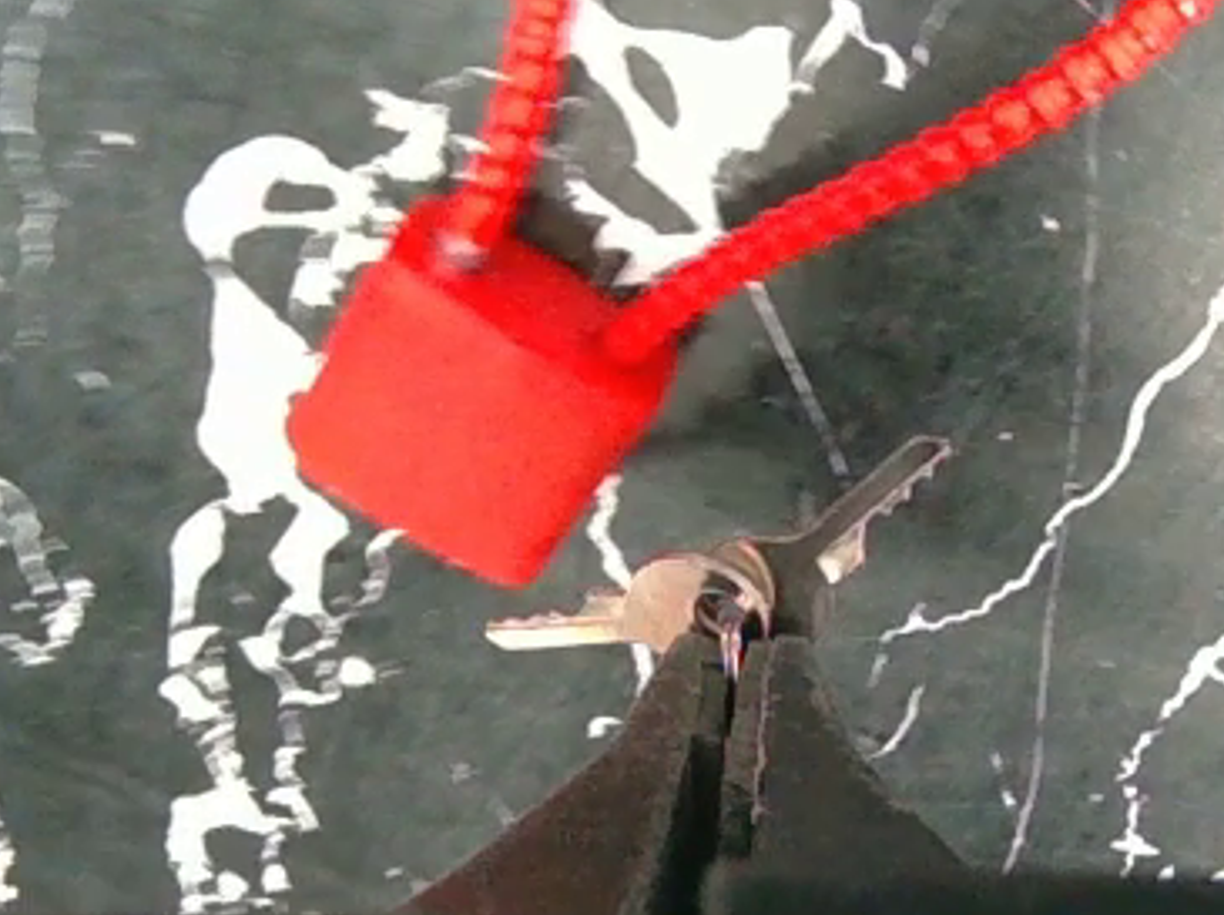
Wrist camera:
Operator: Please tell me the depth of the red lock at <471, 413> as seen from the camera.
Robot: About 0.15 m
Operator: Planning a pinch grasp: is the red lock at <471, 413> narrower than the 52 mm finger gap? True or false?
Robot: True
